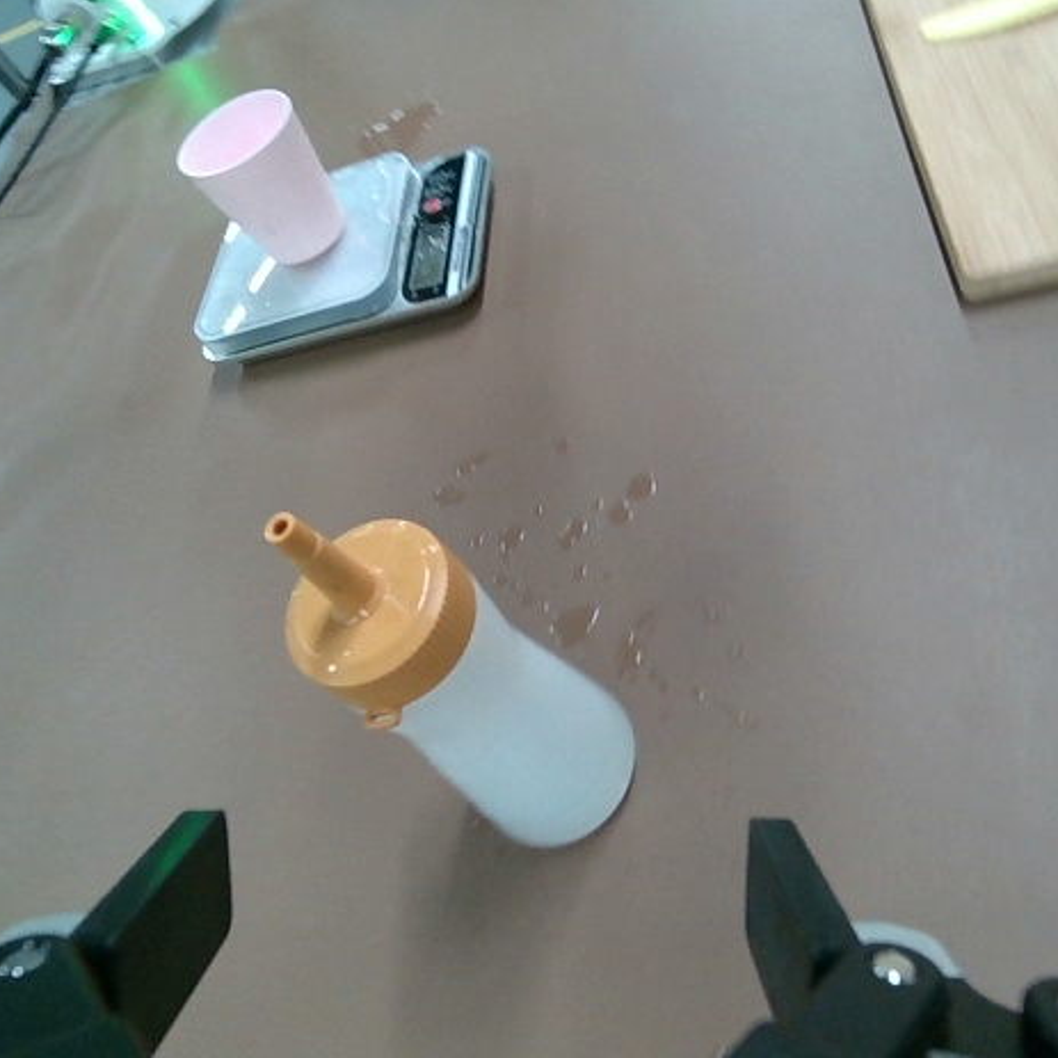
* **the pink cup real width:** 64 mm
* **width (the translucent orange-capped squeeze bottle):** 47 mm
* **front-most of the translucent orange-capped squeeze bottle, the scale:** the translucent orange-capped squeeze bottle
